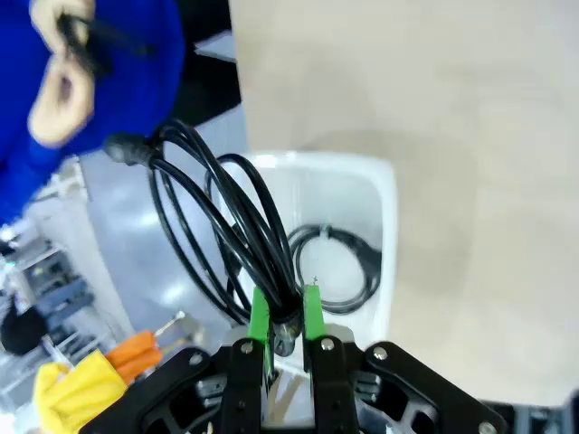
The surface at (x=124, y=96) is how far from the camera (meters)? A rough figure will do. Number only.
0.5

Need depth of the surface at (x=73, y=338) from the camera. Measure in meters. A rough figure will do. Number only.
3.9

Depth of the surface at (x=108, y=332) from the viewer (meters)? A rough figure will do. Number only.
4.0

Nearer to camera: the surface at (x=56, y=223), or the surface at (x=543, y=111)?
surface at (x=543, y=111)

